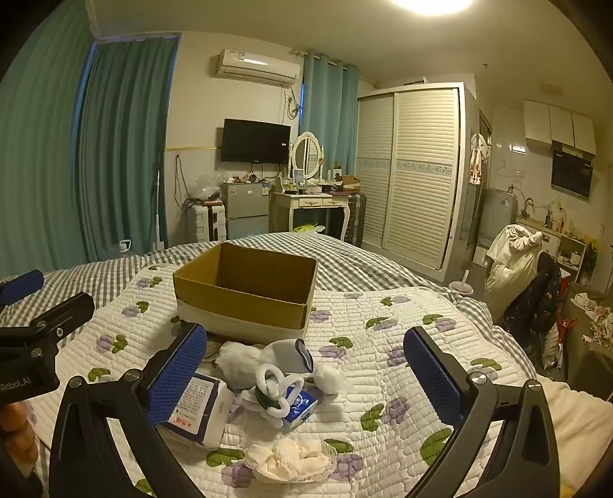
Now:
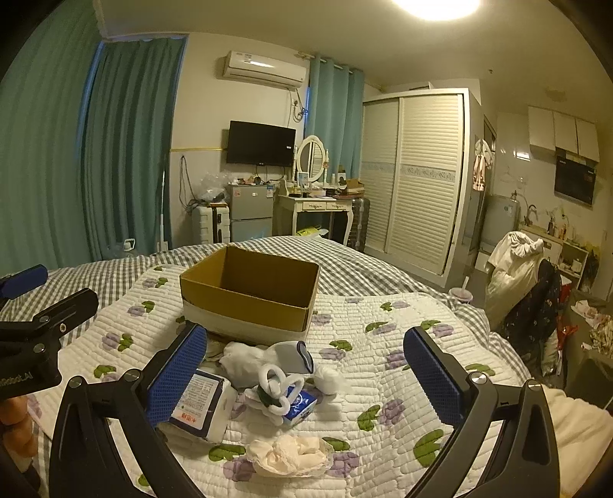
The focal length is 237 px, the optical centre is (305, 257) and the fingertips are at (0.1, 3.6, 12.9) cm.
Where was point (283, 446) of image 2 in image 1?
[283, 451]
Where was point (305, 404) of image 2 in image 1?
[305, 405]
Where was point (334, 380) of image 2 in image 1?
[335, 379]
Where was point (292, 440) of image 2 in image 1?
[293, 443]
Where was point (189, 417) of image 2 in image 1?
[184, 421]
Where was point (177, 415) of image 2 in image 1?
[172, 419]
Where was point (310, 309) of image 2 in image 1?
[309, 306]
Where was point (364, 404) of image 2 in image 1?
[367, 403]
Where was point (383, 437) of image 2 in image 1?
[388, 438]
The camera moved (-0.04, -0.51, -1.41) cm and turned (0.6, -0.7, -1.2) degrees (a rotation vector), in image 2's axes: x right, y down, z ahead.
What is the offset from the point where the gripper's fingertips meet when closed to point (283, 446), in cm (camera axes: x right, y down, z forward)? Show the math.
Same point in image 1: (283, 451)
Lens distortion: too large to triangulate
Depth ≈ 18.1 cm
Right of the camera ≈ -2.3 cm
Down from the camera ≈ 19.1 cm
From the fingertips = (right, down, depth) − fingertips = (-2.3, 19.1, 18.1) − (0.1, 3.6, 12.9) = (-2.4, 15.5, 5.2) cm
Between the fingers? no
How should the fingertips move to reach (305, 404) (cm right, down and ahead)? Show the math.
Same point in image 1: (305, 405)
Lens distortion: too large to triangulate
Depth ≈ 26.2 cm
Right of the camera ≈ -0.1 cm
Down from the camera ≈ 19.0 cm
From the fingertips = (right, down, depth) − fingertips = (-0.1, 19.0, 26.2) − (0.1, 3.6, 12.9) = (-0.2, 15.4, 13.3) cm
Between the fingers? no
